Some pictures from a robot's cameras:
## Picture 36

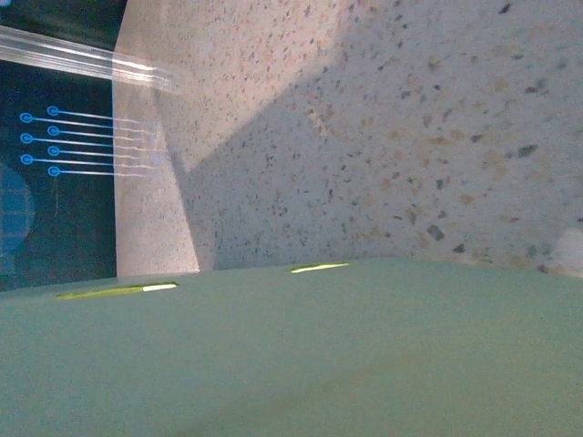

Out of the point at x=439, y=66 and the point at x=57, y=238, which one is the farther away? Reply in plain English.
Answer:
It's the point at x=57, y=238.
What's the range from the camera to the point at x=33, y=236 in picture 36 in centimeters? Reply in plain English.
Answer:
The depth is 60.8 cm.
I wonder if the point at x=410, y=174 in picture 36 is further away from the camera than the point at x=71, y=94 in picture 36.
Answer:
no
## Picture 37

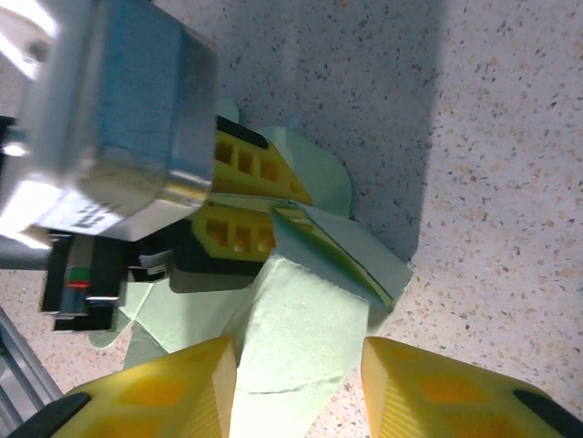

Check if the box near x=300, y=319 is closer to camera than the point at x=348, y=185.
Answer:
yes
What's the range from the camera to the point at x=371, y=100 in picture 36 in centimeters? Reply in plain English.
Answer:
I'd say 11.2 cm.
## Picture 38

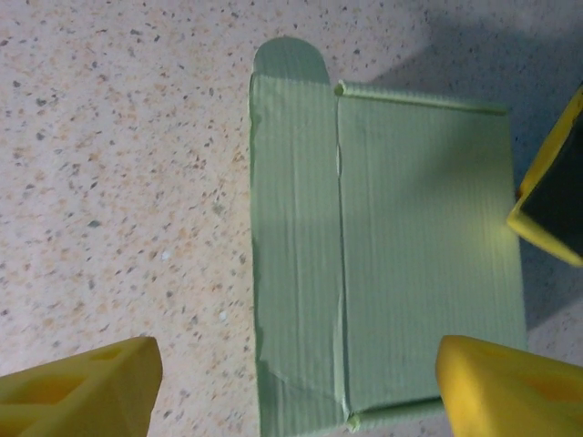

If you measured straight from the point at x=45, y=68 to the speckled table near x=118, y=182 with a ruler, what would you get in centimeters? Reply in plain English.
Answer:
It comes to 6.4 cm.
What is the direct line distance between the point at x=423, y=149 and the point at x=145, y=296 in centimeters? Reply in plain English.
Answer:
About 15.0 cm, straight-line.
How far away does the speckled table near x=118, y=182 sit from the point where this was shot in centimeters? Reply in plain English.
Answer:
Maybe 17.4 cm.
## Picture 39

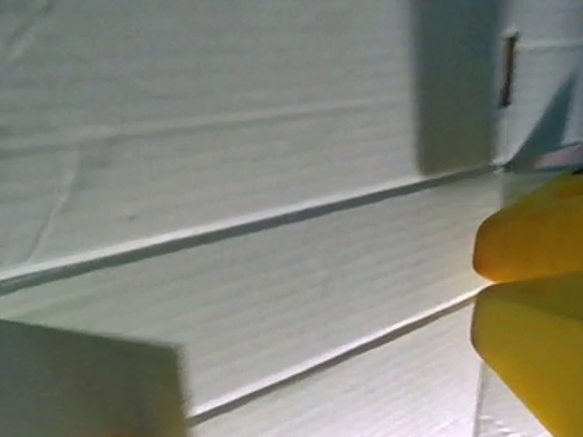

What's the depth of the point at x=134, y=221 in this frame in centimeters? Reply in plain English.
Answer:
It's 12.1 cm away.
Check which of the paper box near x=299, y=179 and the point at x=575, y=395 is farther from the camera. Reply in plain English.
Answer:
The paper box near x=299, y=179 is further away.
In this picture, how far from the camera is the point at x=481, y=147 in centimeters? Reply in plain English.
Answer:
18.0 cm, roughly.
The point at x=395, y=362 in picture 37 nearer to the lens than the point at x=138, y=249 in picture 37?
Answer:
yes
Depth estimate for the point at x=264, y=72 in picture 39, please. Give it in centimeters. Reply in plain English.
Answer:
About 13.1 cm from the camera.
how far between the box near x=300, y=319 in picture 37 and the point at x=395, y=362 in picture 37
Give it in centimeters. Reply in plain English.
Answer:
I get 3.3 cm.
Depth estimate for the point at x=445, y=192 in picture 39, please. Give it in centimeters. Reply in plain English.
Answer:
The depth is 17.4 cm.
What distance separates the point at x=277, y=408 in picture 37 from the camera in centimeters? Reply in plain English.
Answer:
It's about 10.9 cm away.
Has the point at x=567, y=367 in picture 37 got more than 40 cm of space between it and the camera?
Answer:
no
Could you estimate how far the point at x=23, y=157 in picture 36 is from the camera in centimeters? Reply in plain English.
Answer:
The camera is 61.2 cm from the point at x=23, y=157 in picture 36.
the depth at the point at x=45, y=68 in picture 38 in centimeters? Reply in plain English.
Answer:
Looks like 17.0 cm.
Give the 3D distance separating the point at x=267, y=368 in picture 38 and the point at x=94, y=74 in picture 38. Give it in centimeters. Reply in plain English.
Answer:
Estimated: 16.1 cm.
